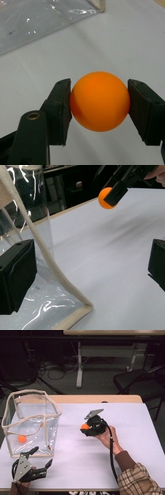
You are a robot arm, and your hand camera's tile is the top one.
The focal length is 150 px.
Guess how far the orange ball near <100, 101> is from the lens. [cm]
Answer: It's 7.7cm away.
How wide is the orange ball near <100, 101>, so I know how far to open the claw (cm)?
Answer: Around 3.4cm, I'd say.
